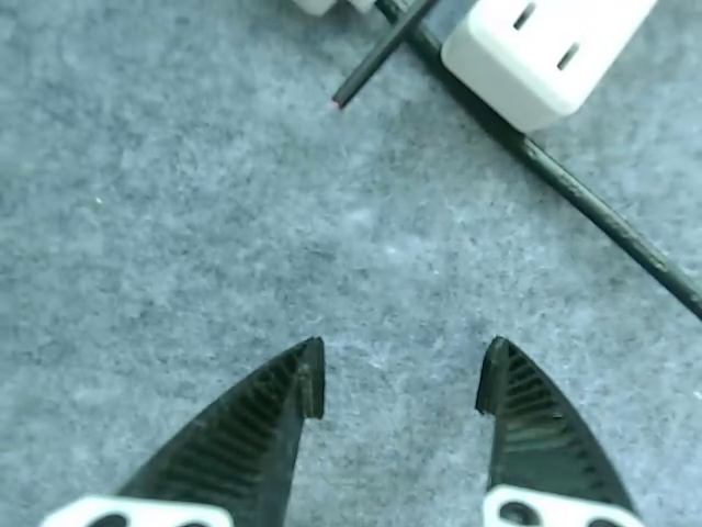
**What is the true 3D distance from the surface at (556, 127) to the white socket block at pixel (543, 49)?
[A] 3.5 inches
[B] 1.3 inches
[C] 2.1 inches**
B

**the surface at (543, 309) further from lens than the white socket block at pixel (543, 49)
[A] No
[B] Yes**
B

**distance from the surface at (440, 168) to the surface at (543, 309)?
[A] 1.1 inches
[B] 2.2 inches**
B

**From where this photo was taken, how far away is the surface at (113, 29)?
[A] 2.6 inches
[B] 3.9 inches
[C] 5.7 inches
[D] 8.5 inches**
C

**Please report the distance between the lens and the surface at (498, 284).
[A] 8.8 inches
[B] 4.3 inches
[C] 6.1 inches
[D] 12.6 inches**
C

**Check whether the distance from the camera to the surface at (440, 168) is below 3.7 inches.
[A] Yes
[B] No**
B

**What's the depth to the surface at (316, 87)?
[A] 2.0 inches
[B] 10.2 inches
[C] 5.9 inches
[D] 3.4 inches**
C

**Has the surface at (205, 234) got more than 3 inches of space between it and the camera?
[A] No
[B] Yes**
B

